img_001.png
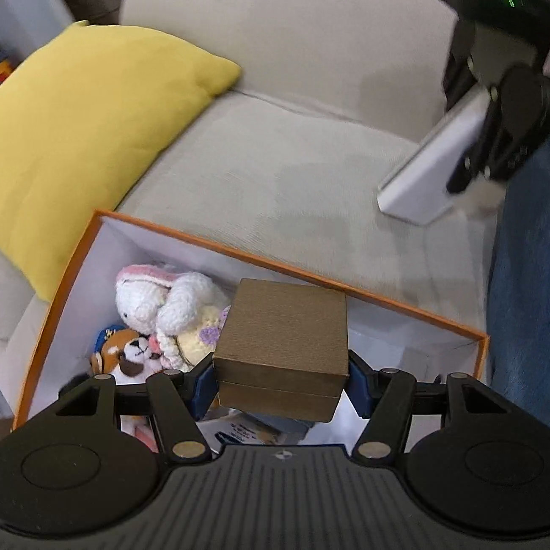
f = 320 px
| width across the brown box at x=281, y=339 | 5.4 cm |
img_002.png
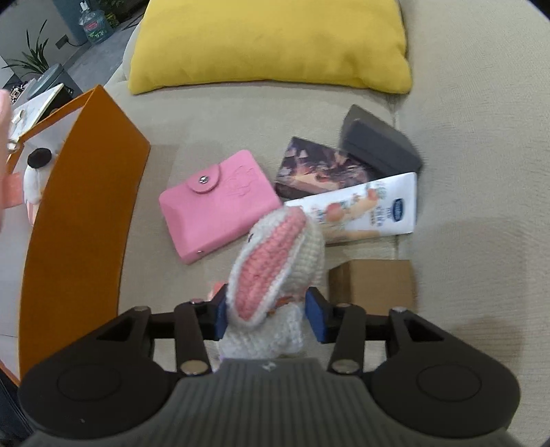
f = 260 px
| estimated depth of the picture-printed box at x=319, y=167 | 22.9 cm |
